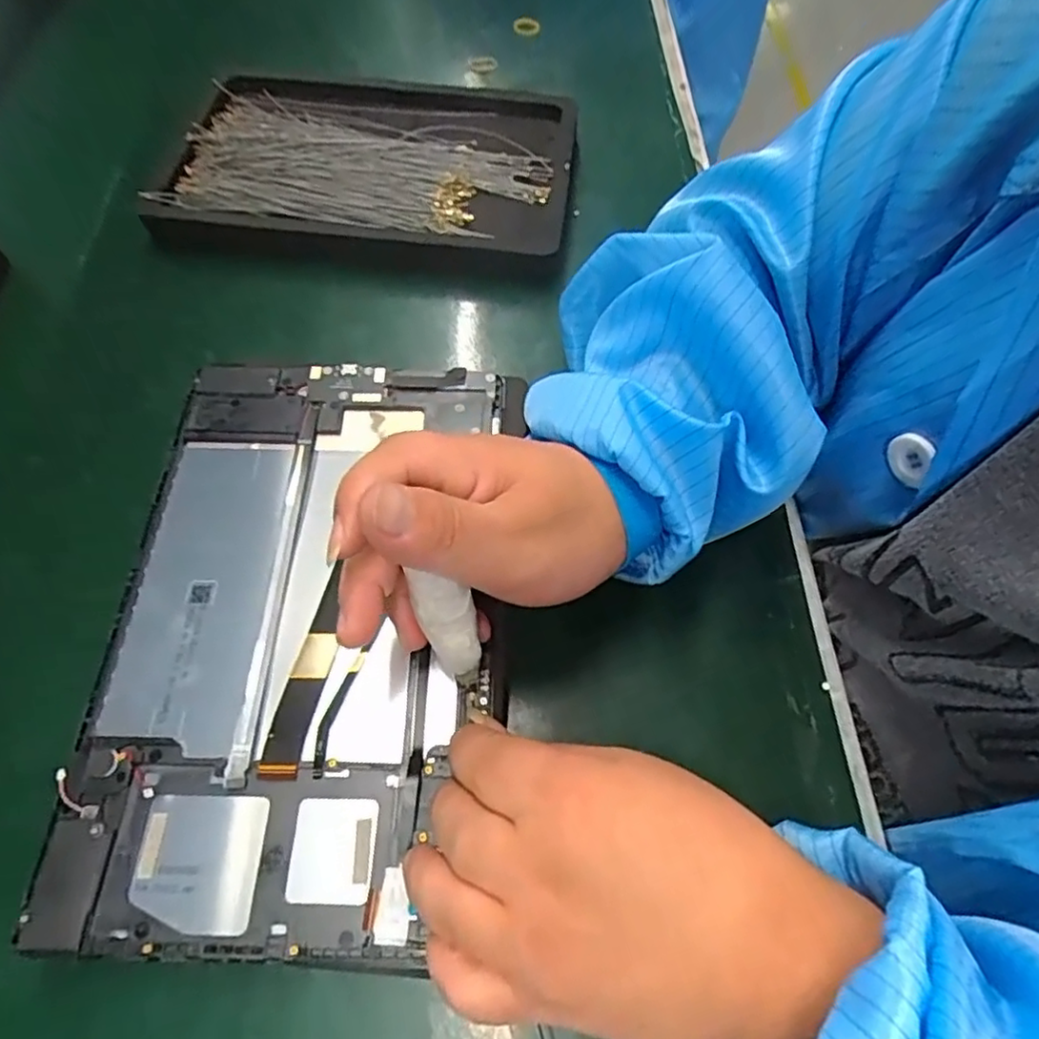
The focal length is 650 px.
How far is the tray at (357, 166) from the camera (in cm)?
43.2
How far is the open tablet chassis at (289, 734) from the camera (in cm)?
26.1
